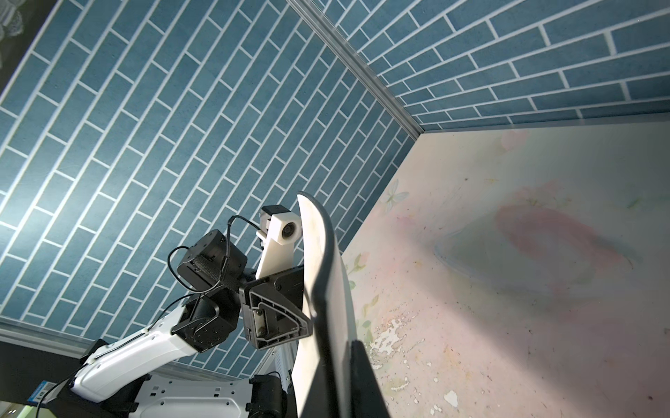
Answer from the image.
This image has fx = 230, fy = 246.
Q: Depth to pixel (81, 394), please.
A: 13.7 in or so.
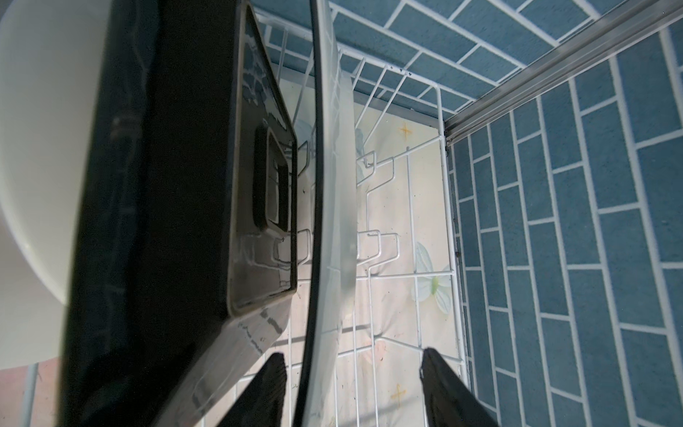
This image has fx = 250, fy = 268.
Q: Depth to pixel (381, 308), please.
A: 13.4 in or so.
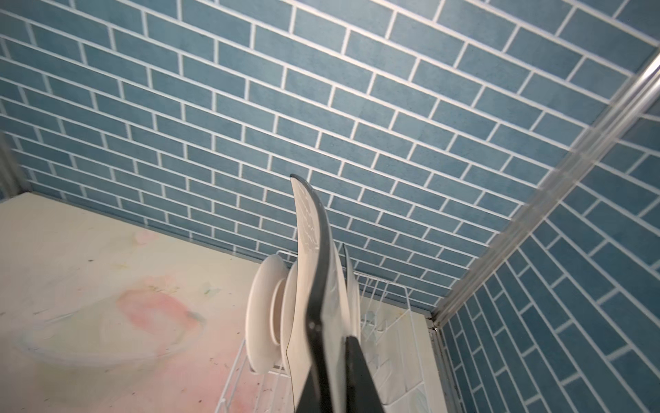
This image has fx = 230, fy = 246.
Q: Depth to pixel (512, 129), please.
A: 17.7 in or so.
